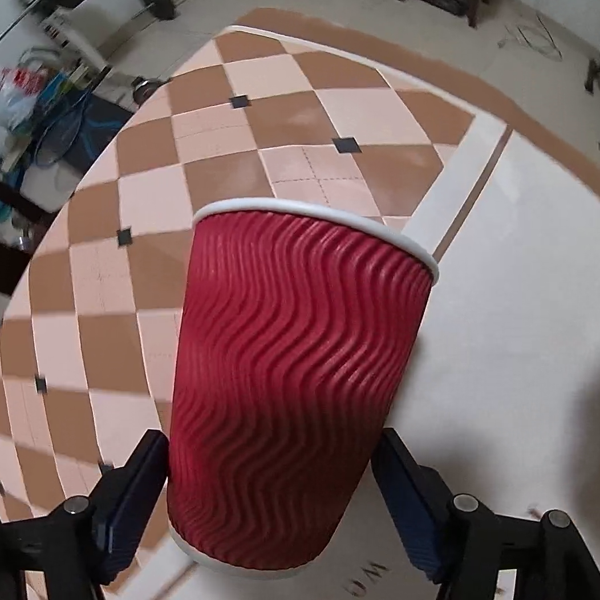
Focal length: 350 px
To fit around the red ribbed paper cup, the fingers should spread 2.6 in.
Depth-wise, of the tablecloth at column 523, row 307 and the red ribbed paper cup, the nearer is the red ribbed paper cup.
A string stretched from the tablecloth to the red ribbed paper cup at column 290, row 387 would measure 5.4 in.
